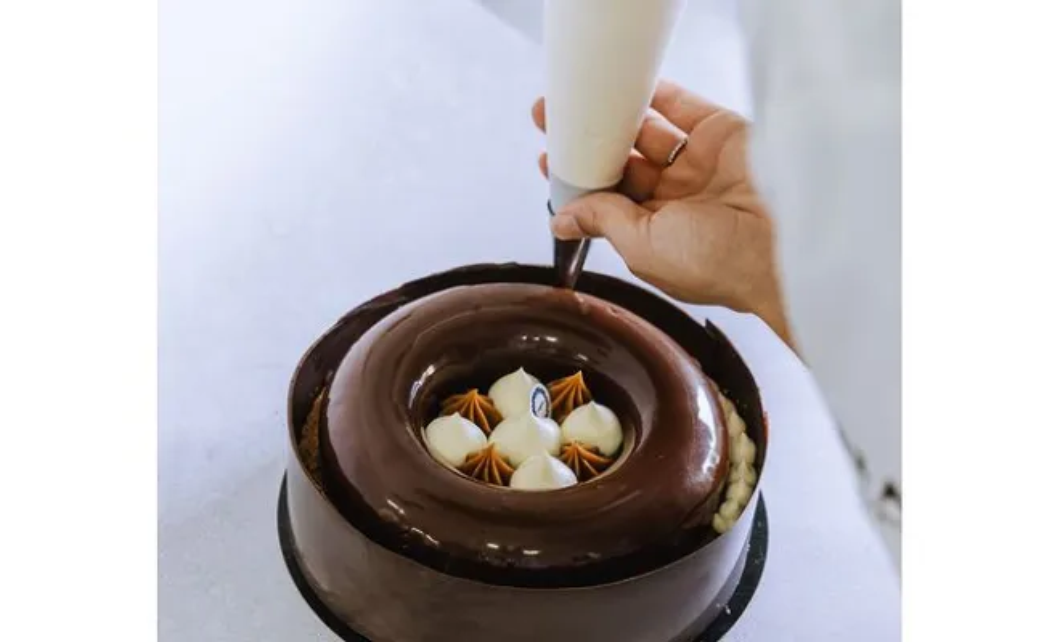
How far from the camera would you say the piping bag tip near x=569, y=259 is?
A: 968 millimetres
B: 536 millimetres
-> A
